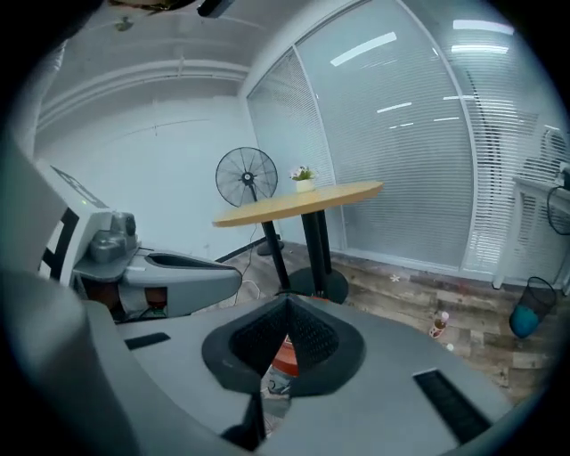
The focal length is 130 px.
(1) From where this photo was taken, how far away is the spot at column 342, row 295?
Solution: roughly 87.9 cm
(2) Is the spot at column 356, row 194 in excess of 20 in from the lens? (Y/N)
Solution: N
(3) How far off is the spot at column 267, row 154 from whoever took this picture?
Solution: roughly 170.7 cm
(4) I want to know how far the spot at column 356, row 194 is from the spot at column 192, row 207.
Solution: roughly 186.6 cm
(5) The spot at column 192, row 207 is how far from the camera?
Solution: roughly 153.2 cm
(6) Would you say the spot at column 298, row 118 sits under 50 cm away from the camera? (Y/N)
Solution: N
